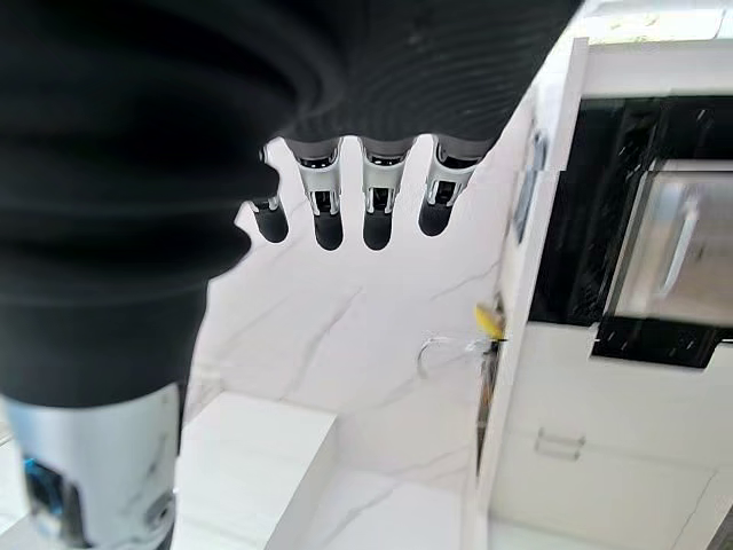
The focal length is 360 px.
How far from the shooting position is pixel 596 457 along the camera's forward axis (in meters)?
1.230

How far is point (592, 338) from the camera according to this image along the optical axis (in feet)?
3.567

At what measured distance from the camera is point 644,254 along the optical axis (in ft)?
2.552

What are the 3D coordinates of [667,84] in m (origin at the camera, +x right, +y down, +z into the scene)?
(0.719, -0.489, 0.825)

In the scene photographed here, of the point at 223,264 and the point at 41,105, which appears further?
the point at 223,264

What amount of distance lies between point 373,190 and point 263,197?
0.093m

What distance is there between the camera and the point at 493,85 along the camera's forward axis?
2.88 inches

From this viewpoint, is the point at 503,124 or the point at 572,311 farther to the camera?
the point at 572,311

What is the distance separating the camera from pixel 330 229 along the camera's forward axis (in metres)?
0.172

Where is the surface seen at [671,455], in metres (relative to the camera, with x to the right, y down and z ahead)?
(1.003, 0.501, 1.147)

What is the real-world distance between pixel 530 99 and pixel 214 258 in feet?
5.205

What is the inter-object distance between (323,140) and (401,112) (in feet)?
0.085

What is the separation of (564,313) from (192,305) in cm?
119.6

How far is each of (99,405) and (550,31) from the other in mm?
97

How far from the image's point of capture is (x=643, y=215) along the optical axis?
0.753 m

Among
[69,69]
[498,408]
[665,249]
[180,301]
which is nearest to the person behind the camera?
[69,69]

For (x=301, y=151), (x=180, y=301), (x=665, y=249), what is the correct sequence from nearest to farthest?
(x=180, y=301) < (x=301, y=151) < (x=665, y=249)

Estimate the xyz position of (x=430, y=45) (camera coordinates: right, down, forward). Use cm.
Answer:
(1.4, -4.6, 6.6)

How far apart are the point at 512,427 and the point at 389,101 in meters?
1.417

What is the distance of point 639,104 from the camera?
83.8 cm

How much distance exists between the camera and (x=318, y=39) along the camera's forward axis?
0.190ft

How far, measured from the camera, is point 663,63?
813mm

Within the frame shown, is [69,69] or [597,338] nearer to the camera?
[69,69]
